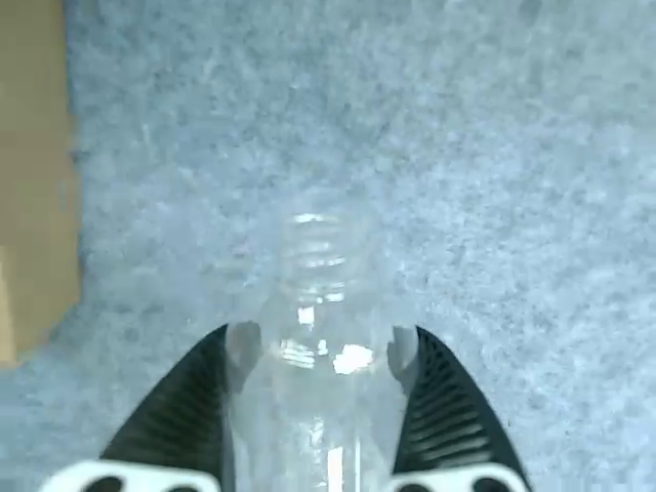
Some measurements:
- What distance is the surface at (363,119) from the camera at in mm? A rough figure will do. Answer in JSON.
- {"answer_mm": 145}
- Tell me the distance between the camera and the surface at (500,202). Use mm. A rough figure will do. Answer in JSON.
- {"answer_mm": 155}
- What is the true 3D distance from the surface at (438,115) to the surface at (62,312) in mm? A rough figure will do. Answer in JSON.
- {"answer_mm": 141}
